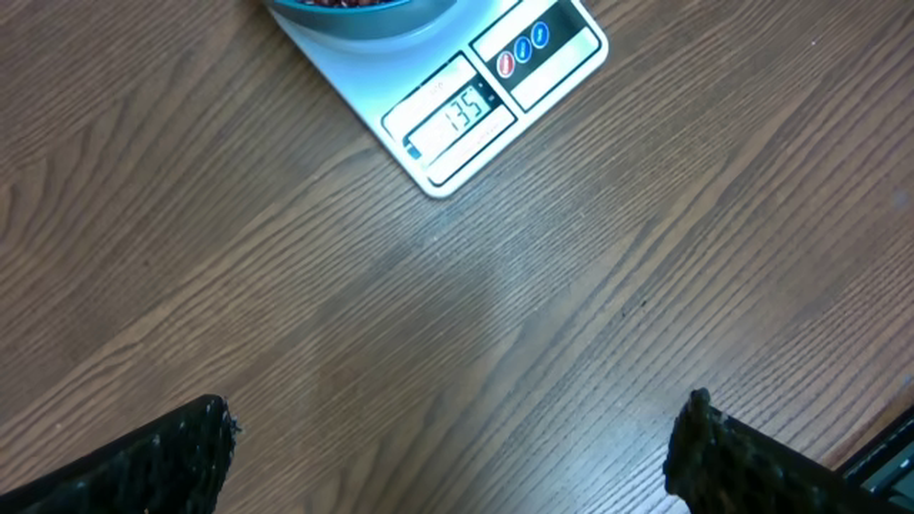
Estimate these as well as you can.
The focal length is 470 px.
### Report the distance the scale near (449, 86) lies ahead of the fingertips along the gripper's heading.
Approximately 0.234 m.

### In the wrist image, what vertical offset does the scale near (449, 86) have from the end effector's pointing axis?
Target offset 0.042 m up.

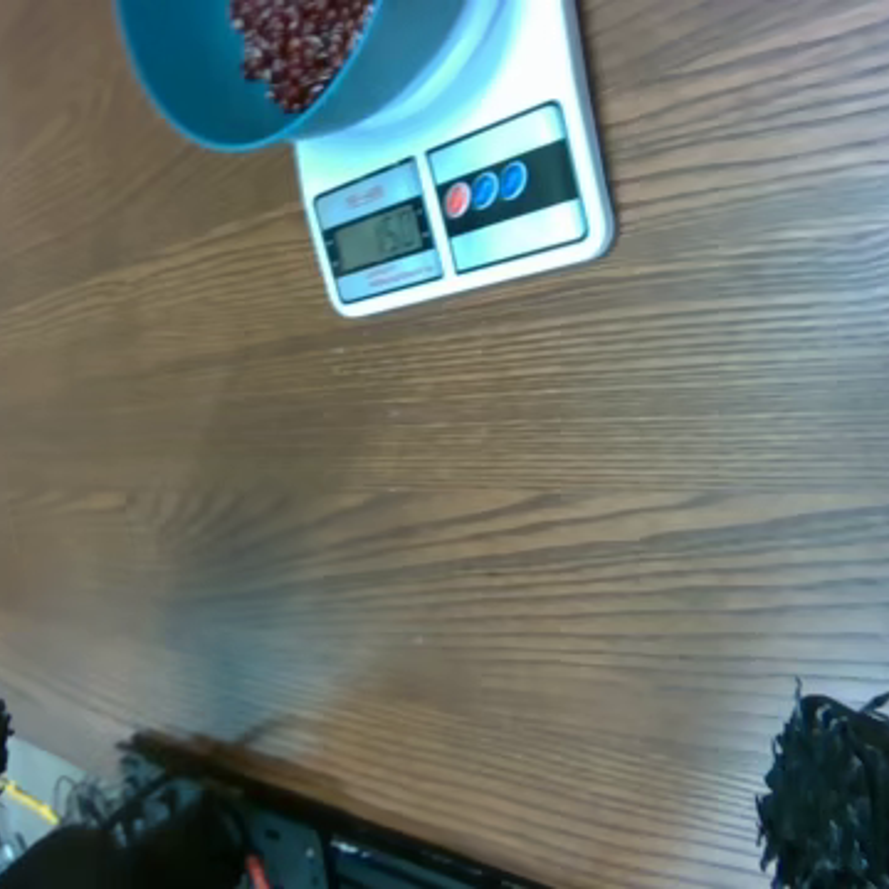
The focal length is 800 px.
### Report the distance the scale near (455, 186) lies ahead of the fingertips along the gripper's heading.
Approximately 0.292 m.

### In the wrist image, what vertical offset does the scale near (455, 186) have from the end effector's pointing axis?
Target offset 0.028 m up.

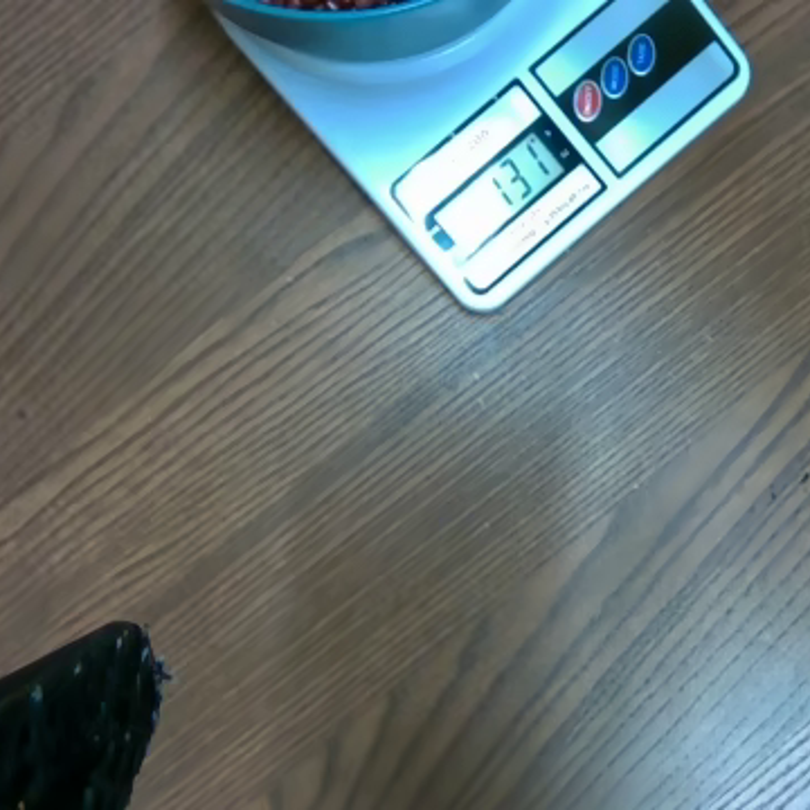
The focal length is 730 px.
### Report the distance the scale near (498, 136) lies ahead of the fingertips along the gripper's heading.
Approximately 0.233 m.

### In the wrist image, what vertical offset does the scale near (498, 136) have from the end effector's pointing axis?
Target offset 0.042 m up.

